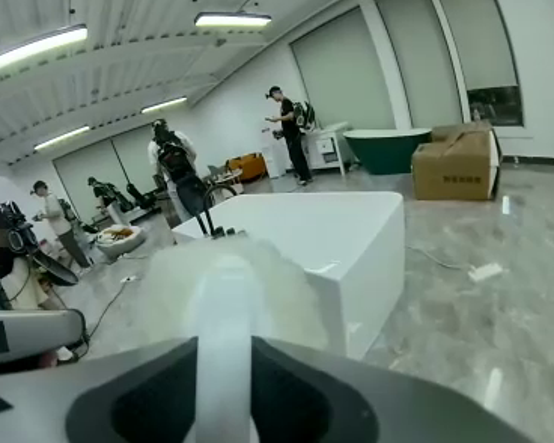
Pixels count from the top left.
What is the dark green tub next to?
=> The dark green tub is next to a brown cardboard box.
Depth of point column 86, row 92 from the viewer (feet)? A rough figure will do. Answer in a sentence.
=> The image puts point column 86, row 92 at a depth of 9 ft.
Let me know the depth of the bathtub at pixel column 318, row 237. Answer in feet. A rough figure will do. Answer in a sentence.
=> The bathtub at pixel column 318, row 237 is at a depth of 5 ft.
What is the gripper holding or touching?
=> Something pale and fuzzy-looking, possibly a sponge or brush
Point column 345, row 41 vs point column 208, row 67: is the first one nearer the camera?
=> yes
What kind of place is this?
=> A large indoor room with a shiny grey floor
